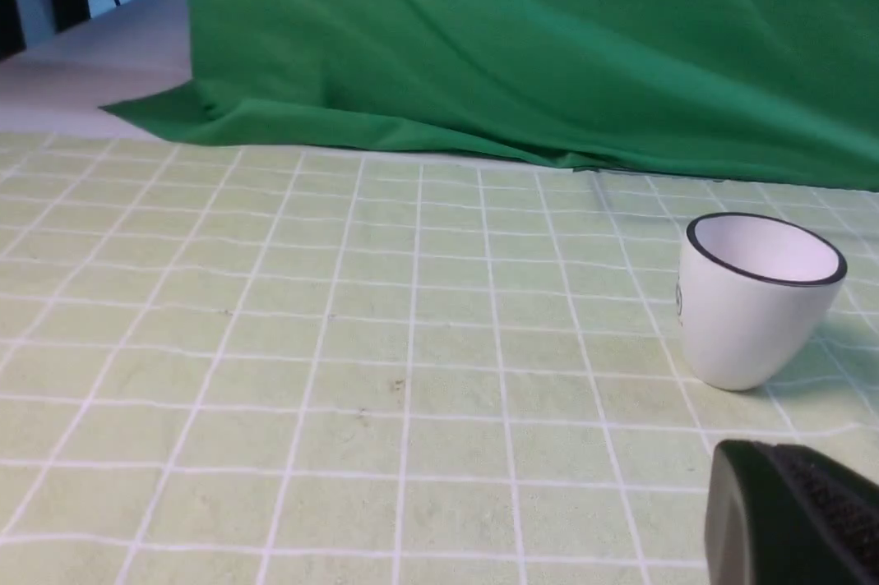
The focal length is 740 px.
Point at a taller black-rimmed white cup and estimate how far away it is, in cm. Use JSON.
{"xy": [756, 320], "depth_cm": 34.6}
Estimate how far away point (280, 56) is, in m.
0.59
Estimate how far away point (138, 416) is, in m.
0.33
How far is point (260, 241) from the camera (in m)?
0.47
